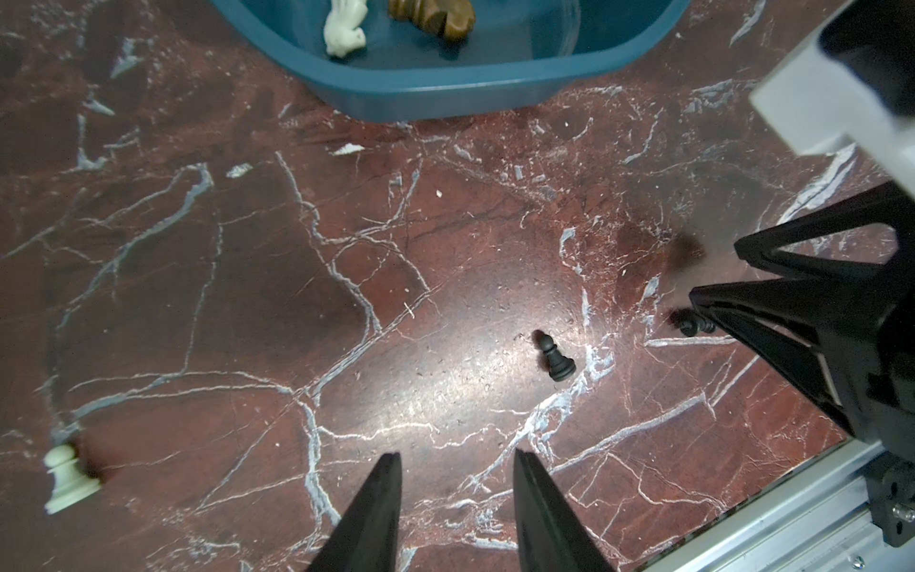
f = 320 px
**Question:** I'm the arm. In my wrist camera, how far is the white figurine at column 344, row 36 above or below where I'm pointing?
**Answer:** Up: 115 millimetres.

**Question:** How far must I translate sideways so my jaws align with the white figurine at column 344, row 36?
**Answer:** Left: 49 millimetres.

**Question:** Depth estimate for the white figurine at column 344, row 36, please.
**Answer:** Around 139 millimetres.

